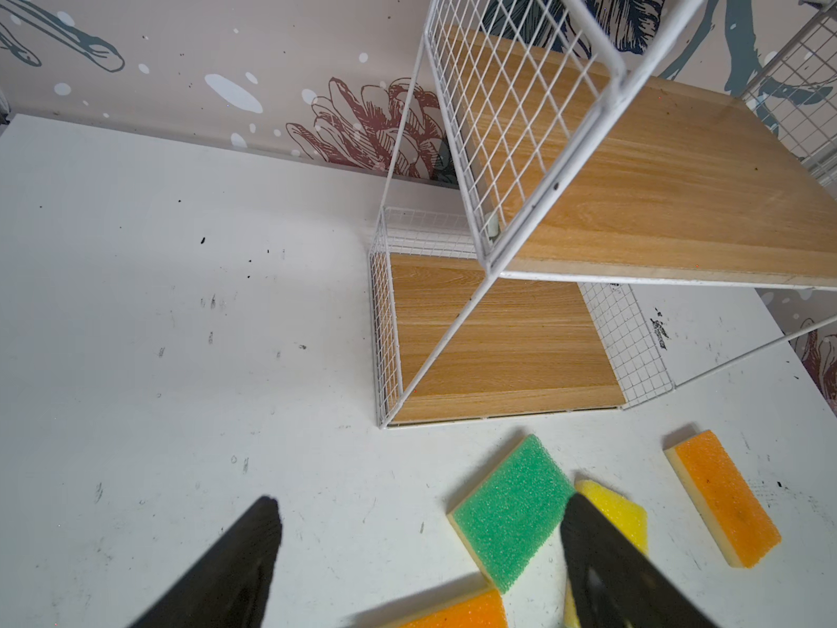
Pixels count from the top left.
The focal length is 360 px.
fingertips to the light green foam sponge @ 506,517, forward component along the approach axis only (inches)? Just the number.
5.6
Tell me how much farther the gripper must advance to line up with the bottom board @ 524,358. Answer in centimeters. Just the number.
28.2
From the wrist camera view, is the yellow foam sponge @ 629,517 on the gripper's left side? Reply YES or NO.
NO
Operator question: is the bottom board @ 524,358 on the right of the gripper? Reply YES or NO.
YES
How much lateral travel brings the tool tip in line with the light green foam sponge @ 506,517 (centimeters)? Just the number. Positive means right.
+8.1
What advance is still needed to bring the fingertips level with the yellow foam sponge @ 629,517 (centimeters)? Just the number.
16.2
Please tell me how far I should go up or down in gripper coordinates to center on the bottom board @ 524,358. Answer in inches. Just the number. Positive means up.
-5.8
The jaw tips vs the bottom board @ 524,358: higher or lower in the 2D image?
lower
